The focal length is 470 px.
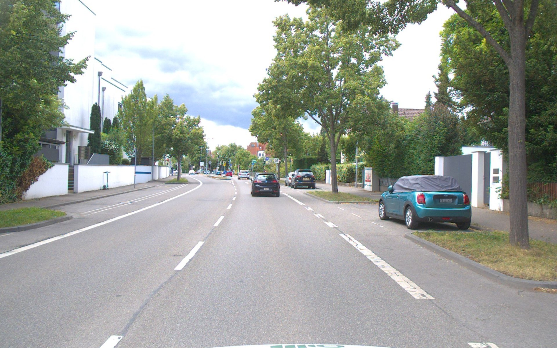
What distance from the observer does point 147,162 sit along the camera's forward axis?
5313cm

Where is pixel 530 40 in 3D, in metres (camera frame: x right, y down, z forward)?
(4.47, -2.26, 8.46)

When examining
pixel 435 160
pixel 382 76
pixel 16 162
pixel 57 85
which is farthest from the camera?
pixel 382 76

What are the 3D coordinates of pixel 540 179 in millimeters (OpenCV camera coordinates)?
(8211, 248, 14925)

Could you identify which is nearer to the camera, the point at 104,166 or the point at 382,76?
the point at 382,76

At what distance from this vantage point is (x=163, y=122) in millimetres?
53197

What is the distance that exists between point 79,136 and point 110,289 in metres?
31.8

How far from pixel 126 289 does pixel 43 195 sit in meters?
18.6

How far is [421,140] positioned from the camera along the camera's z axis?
24.0 metres

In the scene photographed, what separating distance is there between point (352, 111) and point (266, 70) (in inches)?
207

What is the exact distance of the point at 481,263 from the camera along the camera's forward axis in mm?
7537

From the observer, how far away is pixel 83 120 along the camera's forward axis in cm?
3544

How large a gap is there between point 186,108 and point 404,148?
112 feet

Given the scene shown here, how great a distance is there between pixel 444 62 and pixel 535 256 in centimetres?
983

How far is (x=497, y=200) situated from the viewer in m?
17.4

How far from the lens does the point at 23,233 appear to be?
11.7 m

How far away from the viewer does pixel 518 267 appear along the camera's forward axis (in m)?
7.17

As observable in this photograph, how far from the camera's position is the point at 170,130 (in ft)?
174

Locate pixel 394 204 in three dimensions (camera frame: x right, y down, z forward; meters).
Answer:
(3.43, 0.99, 14.47)

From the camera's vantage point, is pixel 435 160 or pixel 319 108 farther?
pixel 319 108

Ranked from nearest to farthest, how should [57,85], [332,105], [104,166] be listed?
1. [57,85]
2. [332,105]
3. [104,166]

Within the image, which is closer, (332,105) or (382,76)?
(382,76)

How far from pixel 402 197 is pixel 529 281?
24.0 ft
